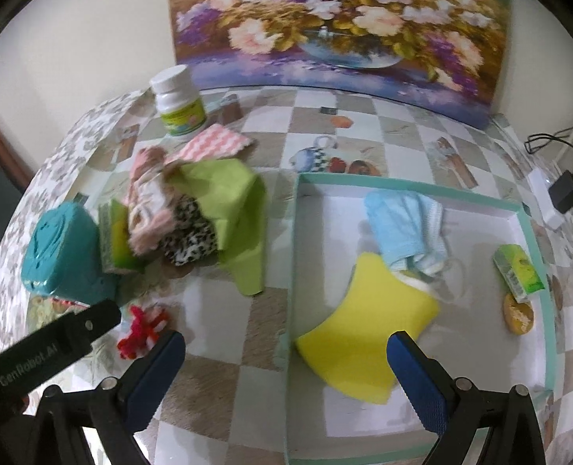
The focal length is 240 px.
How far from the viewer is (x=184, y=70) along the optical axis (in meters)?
0.223

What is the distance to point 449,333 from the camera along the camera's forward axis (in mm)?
162

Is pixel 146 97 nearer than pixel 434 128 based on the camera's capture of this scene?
No

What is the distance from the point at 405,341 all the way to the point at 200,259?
0.588ft

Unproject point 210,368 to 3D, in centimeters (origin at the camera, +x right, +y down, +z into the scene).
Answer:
(-6.0, 10.5, 16.1)

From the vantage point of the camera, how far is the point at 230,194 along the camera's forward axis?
195mm

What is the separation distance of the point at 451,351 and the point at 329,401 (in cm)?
11.4

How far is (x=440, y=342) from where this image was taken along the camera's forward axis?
15.9cm

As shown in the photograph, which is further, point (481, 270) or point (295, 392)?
point (481, 270)

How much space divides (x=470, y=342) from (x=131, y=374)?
9.73 inches

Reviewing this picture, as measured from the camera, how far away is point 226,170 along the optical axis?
210 mm

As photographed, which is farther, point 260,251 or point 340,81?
point 340,81

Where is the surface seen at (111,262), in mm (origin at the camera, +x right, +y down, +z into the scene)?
(-143, 21, 160)

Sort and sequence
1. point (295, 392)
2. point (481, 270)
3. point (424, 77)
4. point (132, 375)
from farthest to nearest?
point (424, 77) > point (481, 270) > point (295, 392) > point (132, 375)

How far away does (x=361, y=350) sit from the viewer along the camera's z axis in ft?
0.451

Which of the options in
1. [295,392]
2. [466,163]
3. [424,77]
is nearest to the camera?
[295,392]

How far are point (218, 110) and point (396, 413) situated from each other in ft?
1.426

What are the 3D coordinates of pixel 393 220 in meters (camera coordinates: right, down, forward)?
(0.085, -0.011, 0.180)

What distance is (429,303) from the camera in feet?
0.486

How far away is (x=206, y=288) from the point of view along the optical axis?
0.196 metres

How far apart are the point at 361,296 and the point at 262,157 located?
19.3cm

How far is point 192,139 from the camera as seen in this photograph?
0.298 m
